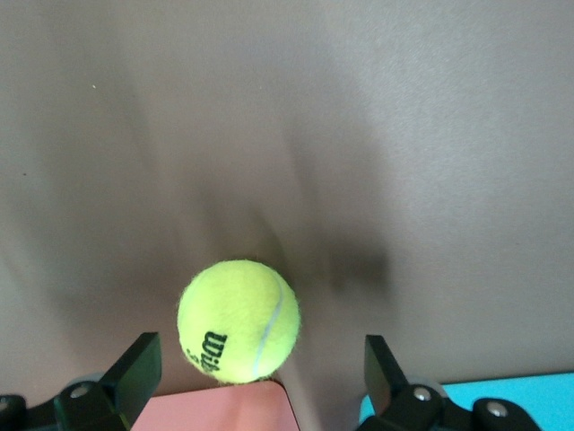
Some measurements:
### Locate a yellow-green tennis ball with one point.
x=239, y=319

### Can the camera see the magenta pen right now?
No

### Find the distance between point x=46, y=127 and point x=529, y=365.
Looks like 33.8 centimetres.

